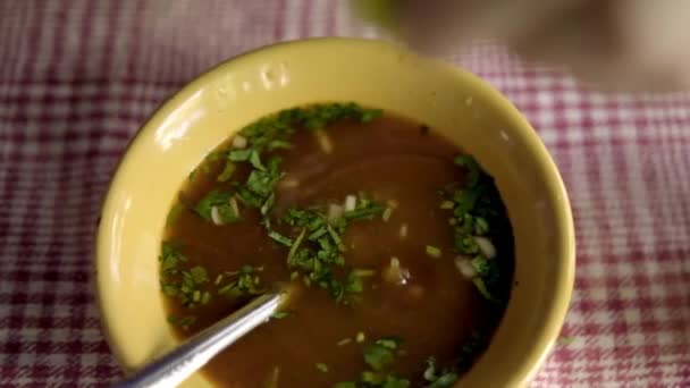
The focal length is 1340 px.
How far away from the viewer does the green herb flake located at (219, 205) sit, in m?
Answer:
0.369 metres.
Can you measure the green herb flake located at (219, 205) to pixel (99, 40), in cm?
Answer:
9.0 centimetres.
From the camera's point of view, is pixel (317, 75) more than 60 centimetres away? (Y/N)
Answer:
N.
